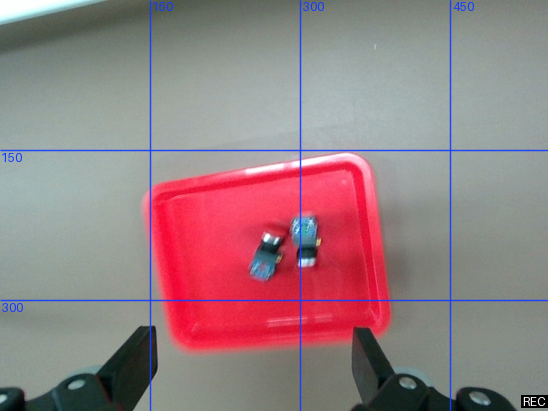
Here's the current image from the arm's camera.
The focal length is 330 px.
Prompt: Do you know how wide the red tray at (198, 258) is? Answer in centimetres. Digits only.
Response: 33.1

